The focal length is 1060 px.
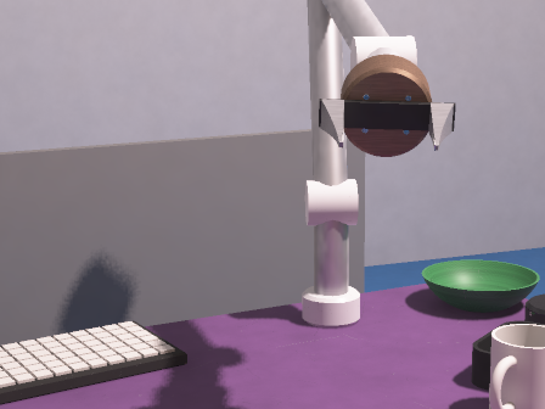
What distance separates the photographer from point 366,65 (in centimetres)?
88.0

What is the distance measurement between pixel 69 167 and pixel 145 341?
42.0 cm

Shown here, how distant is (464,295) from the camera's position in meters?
1.247

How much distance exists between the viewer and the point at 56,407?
1009 millimetres

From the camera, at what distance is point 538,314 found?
3.853 ft

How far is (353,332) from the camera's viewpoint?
121.2 centimetres

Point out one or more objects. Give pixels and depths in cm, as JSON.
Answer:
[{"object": "bowl", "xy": [483, 280], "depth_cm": 136.0}, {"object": "mug", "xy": [528, 376], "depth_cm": 93.6}]

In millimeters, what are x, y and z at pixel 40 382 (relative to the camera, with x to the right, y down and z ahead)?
(-225, 173, 1034)

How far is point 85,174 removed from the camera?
1.492m

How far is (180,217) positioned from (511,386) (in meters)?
0.727

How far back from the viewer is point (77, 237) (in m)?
1.504

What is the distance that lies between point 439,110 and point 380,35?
20.9 cm

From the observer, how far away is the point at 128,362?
42.77 inches

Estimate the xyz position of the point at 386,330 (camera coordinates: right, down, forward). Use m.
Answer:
(0.130, 0.144, 1.219)

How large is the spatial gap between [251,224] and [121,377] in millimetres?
573
